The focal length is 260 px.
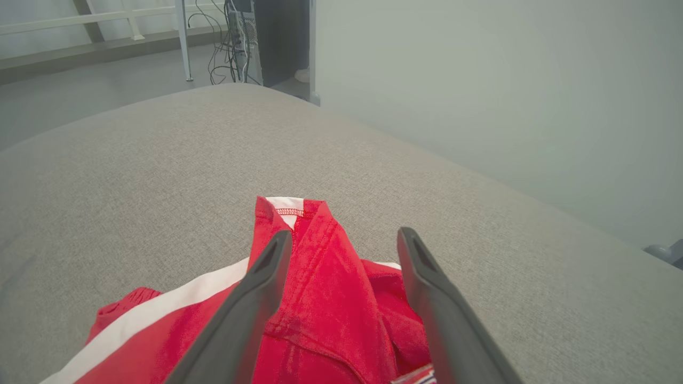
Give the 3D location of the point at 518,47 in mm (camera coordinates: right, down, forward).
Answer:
(338, -317, 482)

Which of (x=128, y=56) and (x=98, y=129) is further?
(x=128, y=56)

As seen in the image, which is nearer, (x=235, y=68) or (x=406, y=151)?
(x=406, y=151)

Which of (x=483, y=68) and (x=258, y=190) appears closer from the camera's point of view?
(x=258, y=190)

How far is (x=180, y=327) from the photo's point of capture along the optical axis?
0.512ft

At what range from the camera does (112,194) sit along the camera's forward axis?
27.3 cm

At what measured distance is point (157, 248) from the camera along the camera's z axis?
228mm

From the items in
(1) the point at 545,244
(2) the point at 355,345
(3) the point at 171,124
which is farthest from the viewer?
(3) the point at 171,124

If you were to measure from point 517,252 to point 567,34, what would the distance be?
17.64 inches

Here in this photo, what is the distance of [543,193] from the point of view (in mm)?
575

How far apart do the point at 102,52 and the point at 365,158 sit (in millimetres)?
2356

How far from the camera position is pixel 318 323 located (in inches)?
5.80

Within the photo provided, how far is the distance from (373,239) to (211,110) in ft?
1.175

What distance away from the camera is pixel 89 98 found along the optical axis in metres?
1.311

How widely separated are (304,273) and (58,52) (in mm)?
2564

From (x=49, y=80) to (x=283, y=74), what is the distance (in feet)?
4.599

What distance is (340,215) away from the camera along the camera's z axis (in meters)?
0.264

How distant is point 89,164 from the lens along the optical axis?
310 millimetres

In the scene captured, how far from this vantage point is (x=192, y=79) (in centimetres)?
154.5

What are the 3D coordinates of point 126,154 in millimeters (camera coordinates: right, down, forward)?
(-266, -75, 323)

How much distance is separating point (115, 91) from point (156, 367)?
1840 mm

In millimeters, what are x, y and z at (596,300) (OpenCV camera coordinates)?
(220, 73, 217)

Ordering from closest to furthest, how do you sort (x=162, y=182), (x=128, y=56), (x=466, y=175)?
1. (x=162, y=182)
2. (x=466, y=175)
3. (x=128, y=56)
